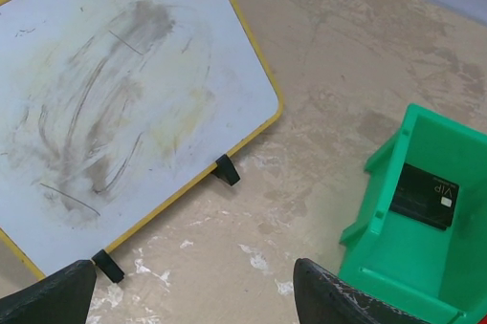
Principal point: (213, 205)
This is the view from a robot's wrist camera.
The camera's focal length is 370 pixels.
(1) how far away is the black card from the gripper's fingertips in x, y and z? use inches and camera axes x right, y down, z forward, measuring from the fingertips.
Solution: [9.2, -1.3, 9.8]
